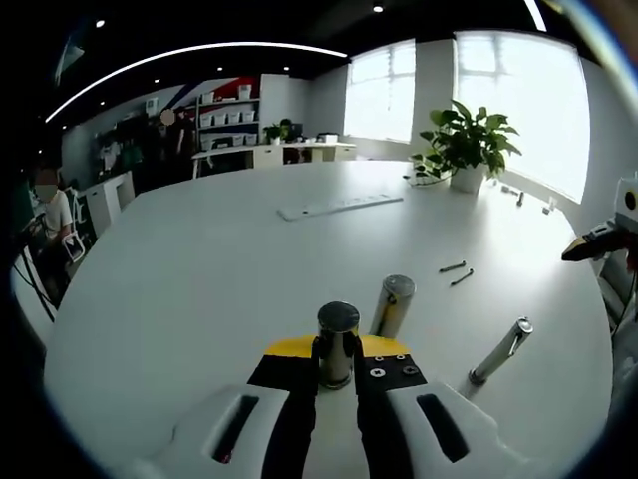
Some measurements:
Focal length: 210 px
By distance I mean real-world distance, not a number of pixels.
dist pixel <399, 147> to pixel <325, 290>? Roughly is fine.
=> 11 feet
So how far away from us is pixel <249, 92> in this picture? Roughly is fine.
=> 12 feet
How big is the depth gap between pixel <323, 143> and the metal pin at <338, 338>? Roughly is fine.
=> 10 feet
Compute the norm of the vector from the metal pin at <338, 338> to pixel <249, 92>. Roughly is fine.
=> 18 feet
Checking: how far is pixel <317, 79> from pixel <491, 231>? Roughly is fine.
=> 18 feet
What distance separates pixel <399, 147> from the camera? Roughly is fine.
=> 9 feet
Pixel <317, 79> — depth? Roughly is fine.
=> 14 feet
